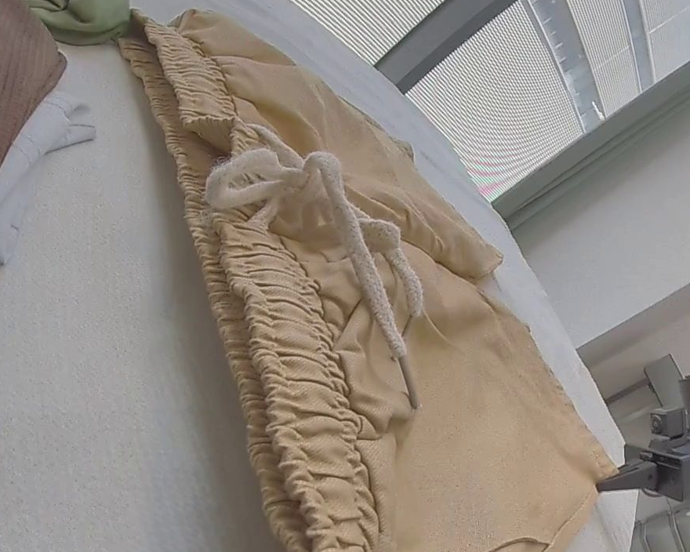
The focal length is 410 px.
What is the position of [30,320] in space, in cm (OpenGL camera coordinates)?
(-8.2, -0.7, -9.0)

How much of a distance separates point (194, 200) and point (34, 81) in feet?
0.252

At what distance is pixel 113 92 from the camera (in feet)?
0.594

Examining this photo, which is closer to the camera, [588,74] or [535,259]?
[588,74]

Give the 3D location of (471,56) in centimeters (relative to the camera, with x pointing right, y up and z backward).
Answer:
(46.4, 84.4, -147.4)

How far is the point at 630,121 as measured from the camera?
1.759 m

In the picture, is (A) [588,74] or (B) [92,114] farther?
(A) [588,74]

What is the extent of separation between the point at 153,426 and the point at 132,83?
184 mm

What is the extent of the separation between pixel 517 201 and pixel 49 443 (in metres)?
2.223

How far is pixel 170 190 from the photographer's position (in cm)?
16.5

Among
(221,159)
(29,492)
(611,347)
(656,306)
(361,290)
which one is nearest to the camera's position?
(29,492)

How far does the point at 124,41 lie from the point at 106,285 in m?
0.185

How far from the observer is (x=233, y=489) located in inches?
3.97

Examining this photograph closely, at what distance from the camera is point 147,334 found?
115mm

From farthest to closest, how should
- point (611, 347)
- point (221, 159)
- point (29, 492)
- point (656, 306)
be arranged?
1. point (611, 347)
2. point (656, 306)
3. point (221, 159)
4. point (29, 492)

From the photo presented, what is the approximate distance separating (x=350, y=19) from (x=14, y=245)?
150.3 cm

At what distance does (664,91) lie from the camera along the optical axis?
1.647m

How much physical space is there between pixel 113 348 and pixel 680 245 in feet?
7.468

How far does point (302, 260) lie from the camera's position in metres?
0.134

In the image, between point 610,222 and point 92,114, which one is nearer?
point 92,114

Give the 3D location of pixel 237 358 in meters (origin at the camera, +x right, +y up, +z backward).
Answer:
(-0.028, -0.020, -0.101)

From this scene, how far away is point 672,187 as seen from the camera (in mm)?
1695

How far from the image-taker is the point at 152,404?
101mm
